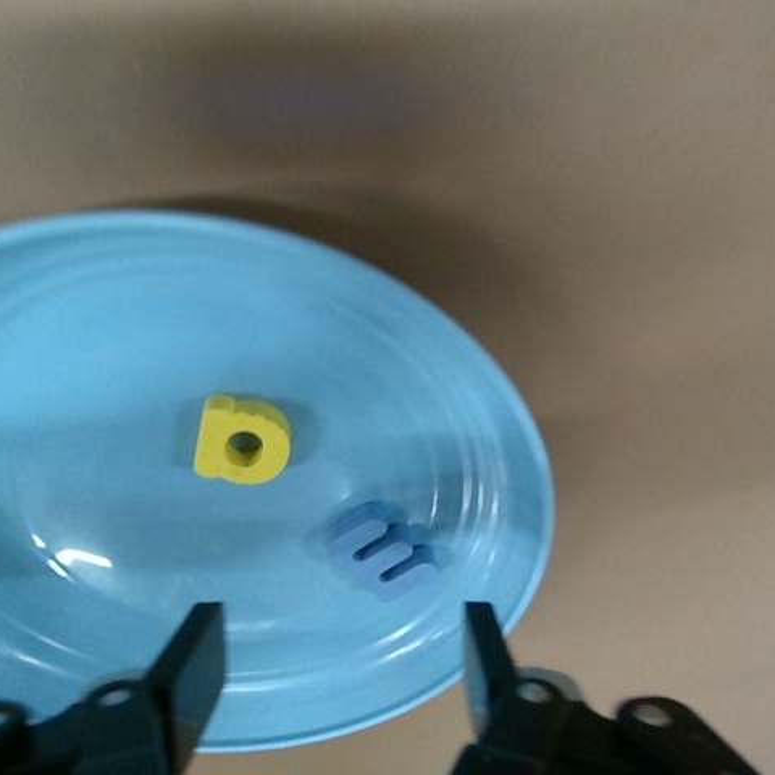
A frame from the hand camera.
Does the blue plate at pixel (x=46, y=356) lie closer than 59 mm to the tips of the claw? no
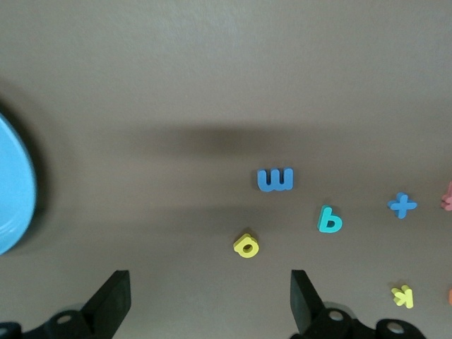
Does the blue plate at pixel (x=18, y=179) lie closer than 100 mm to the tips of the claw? no
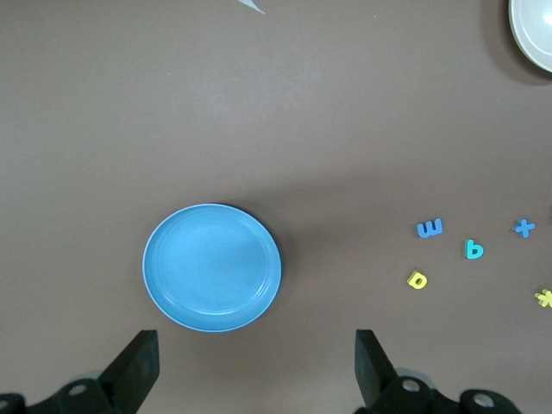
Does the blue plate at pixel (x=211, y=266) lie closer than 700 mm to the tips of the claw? yes
